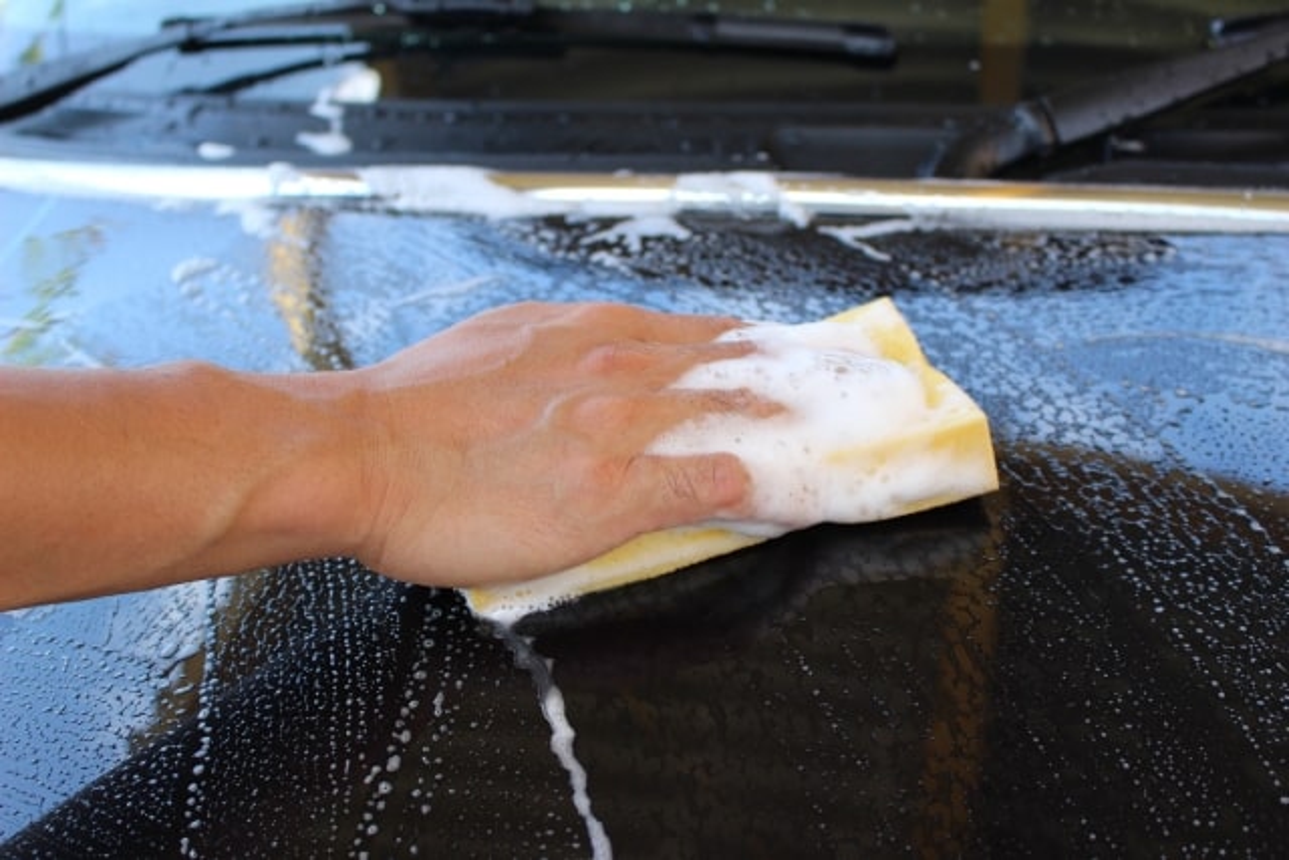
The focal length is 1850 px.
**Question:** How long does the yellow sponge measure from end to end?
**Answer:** 18 centimeters

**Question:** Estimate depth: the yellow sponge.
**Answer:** 62 centimeters

